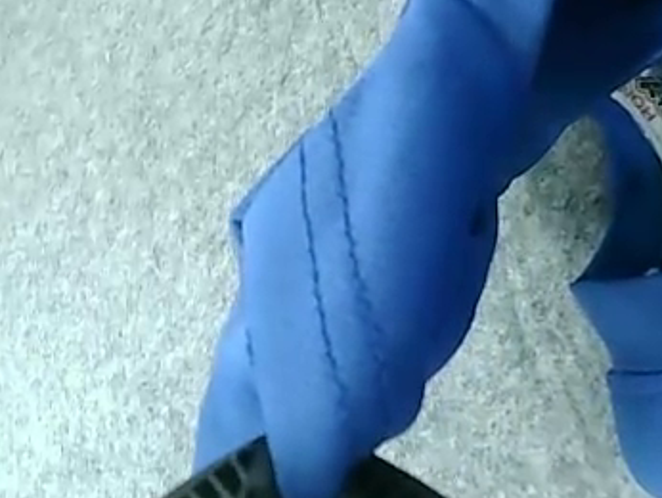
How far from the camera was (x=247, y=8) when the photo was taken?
1.106 feet

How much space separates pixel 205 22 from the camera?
35.8 cm

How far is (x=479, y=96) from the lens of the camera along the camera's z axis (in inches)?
4.65

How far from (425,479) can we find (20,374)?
268 millimetres

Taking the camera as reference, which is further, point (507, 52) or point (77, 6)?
point (77, 6)

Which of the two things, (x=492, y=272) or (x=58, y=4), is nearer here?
(x=492, y=272)

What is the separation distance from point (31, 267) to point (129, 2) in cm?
13.9

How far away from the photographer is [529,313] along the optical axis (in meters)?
0.22

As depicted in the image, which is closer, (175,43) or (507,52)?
(507,52)

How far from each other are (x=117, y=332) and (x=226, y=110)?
0.347 feet

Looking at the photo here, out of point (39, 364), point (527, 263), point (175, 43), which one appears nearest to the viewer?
point (527, 263)

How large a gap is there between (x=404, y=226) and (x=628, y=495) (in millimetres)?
111

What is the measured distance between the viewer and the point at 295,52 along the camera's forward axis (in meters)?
0.31

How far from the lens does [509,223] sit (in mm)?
227

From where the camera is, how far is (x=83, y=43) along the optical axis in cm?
44.1

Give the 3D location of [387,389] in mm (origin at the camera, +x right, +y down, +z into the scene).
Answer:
(7, 19, 114)

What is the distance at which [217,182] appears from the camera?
0.33 m

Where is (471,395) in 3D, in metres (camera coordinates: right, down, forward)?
(0.037, 0.039, 0.225)

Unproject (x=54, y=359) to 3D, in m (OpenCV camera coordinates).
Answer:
(-0.129, 0.051, 0.404)

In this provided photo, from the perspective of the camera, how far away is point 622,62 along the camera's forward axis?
0.16 metres

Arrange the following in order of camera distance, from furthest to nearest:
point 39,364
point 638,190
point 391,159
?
point 39,364 > point 638,190 > point 391,159

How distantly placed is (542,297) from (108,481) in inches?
8.45

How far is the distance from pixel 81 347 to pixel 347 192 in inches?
11.75
